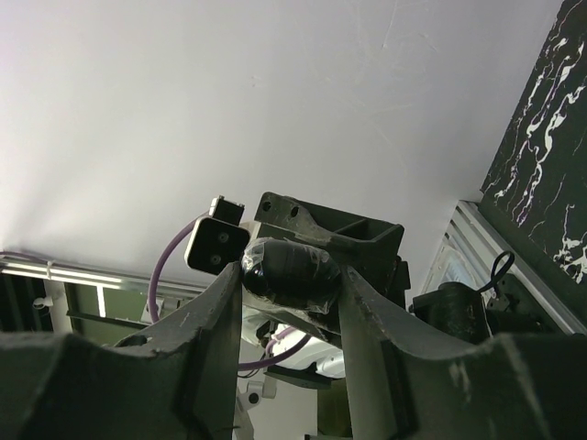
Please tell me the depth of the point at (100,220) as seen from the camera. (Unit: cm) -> 72.7 cm
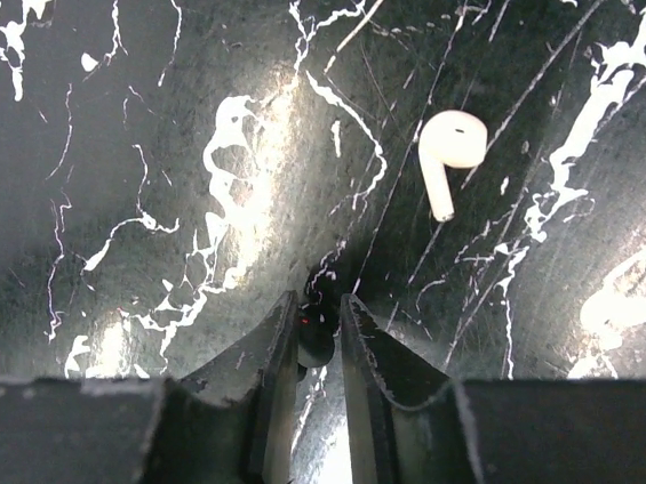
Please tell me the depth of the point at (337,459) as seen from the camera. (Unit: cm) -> 17.7 cm
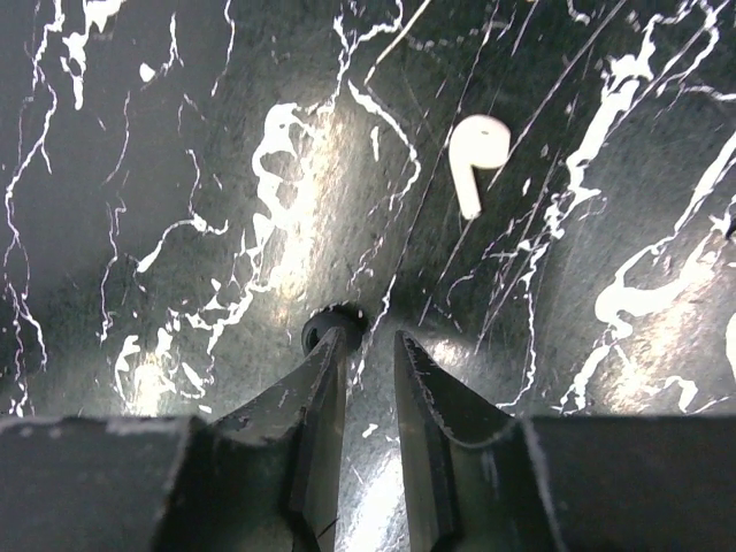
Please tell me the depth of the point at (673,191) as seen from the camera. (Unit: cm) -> 13.6 cm
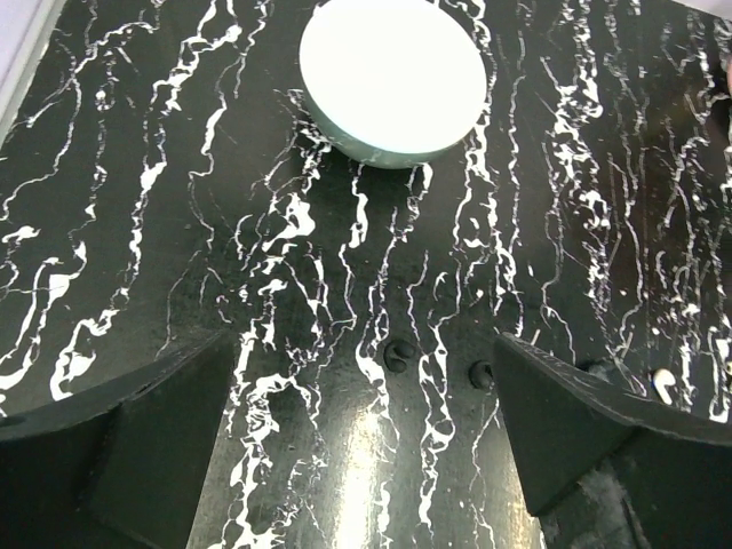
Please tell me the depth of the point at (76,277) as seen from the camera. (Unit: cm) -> 33.2 cm
